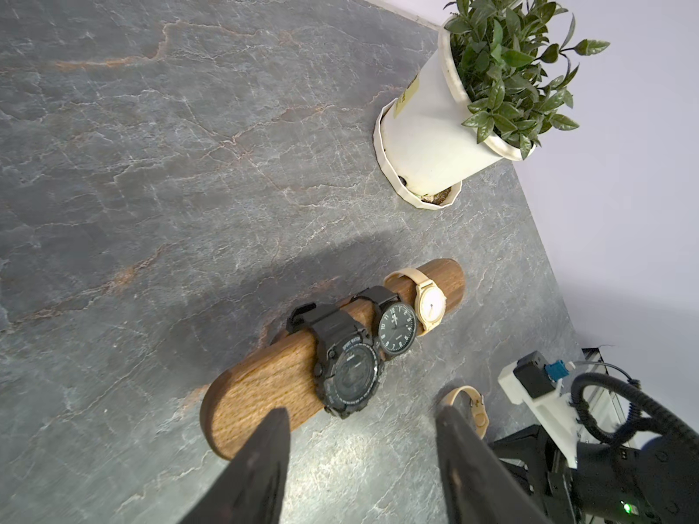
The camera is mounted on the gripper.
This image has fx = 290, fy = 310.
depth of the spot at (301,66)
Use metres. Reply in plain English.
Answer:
Relative to the camera, the spot at (301,66) sits at a depth of 0.37 metres.
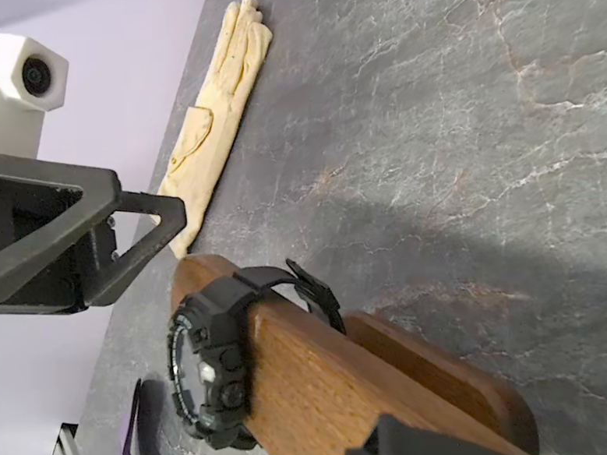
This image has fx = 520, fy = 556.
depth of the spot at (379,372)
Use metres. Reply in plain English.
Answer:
Relative to the camera, the spot at (379,372) sits at a depth of 0.16 metres.
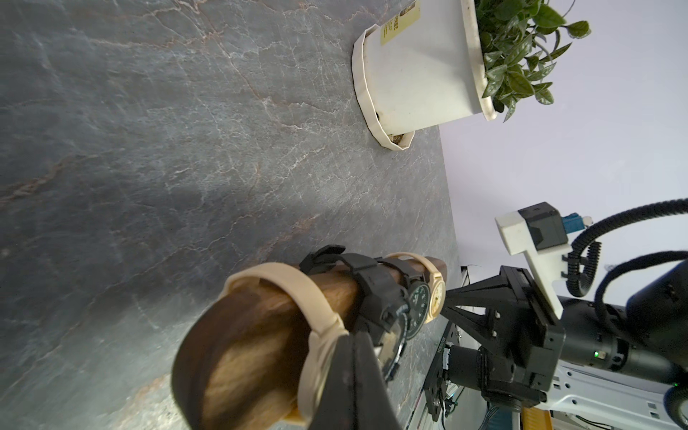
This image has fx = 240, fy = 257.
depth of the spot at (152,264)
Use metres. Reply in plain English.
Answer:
Relative to the camera, the spot at (152,264) sits at a depth of 0.13 metres.
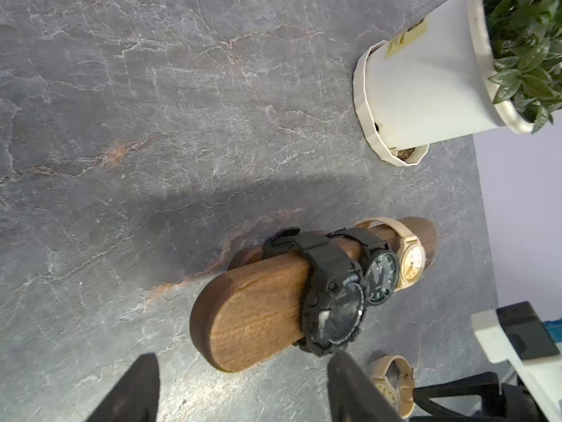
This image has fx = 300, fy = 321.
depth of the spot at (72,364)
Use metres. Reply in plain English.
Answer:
Relative to the camera, the spot at (72,364) sits at a depth of 0.17 metres.
